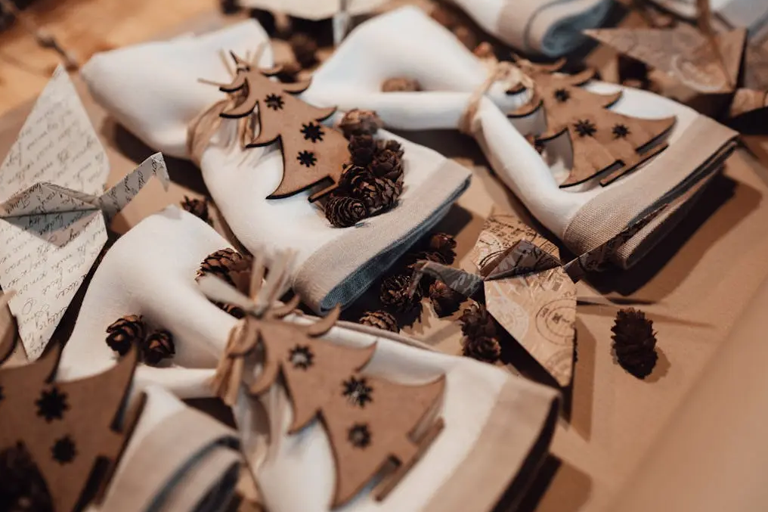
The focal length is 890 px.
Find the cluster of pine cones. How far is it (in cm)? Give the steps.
Position in the image: (365, 172)
Edges: (356, 223), (375, 113)
Size in the image = √((375 − 356)² + (223 − 113)²) = 112 px
Physical size ≈ 5.0 cm
Distance = focal length × physical size ÷ size in the image = 890 × 5.0 ÷ 112 = 39.7 cm
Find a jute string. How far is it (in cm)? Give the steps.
Position in the image: (486, 86)
Edges: (459, 122), (518, 66)
Size in the image = √((518 − 459)² + (122 − 66)²) = 81 px
Physical size ≈ 4.0 cm
Distance = focal length × physical size ÷ size in the image = 890 × 4.0 ÷ 81 = 44.0 cm
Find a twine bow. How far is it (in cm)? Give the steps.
Position in the image: (250, 318)
Edges: (219, 397), (286, 250)
Size in the image = √((286 − 219)² + (397 − 250)²) = 162 px
Physical size ≈ 6.1 cm
Distance = focal length × physical size ÷ size in the image = 890 × 6.1 ÷ 162 = 33.5 cm
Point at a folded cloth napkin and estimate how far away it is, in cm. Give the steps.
Position in the image: (506, 138)
Edges: (336, 51), (688, 200)
Size in the image = √((688 − 336)² + (200 − 51)²) = 382 px
Physical size ≈ 18.4 cm
Distance = focal length × physical size ÷ size in the image = 890 × 18.4 ÷ 382 = 42.9 cm
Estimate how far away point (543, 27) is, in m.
0.481
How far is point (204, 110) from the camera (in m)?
0.432
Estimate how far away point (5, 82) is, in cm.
51.9
